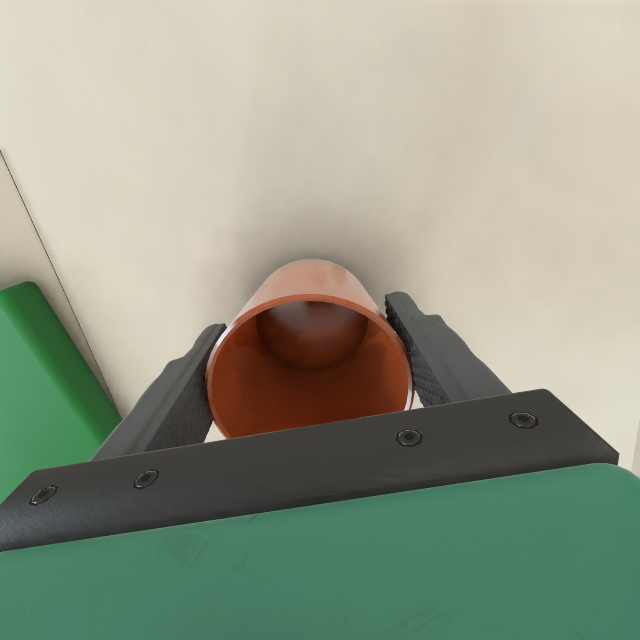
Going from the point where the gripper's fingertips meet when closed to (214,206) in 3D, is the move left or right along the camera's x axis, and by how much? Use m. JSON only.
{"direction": "left", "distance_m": 0.053}

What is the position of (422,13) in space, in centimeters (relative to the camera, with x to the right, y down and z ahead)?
(4.9, -14.6, 17.1)

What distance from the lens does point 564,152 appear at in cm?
19.4

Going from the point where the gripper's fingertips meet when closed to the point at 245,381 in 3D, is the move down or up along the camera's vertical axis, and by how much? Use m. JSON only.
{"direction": "down", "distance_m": 0.025}

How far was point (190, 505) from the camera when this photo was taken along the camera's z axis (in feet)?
0.200

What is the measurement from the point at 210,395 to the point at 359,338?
0.102 metres

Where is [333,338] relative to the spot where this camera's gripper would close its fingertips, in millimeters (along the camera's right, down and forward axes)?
(14, 6, 28)

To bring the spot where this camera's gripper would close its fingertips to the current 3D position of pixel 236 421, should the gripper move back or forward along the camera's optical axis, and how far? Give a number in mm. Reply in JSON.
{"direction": "back", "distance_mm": 33}

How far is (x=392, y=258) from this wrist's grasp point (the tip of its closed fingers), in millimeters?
70

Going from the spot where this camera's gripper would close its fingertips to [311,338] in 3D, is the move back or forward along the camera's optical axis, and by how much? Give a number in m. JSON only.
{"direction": "forward", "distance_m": 0.028}

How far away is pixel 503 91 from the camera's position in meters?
0.183

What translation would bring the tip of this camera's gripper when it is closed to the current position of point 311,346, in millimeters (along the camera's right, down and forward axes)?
(1, 11, 30)

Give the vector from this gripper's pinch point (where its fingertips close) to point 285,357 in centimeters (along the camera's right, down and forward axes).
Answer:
(-1.5, 1.8, 3.3)

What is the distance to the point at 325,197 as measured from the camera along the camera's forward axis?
20.1cm

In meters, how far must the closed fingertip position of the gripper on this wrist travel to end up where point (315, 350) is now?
0.034

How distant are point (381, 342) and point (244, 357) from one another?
6.9 cm

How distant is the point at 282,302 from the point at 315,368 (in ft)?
0.341

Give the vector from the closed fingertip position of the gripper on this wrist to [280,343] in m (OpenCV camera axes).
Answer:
(-0.018, 0.009, 0.029)

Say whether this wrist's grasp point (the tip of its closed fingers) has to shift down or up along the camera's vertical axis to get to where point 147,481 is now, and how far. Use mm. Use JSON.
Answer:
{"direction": "down", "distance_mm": 25}

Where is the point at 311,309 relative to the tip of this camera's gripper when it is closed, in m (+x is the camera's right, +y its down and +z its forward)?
(0.001, -0.011, 0.022)
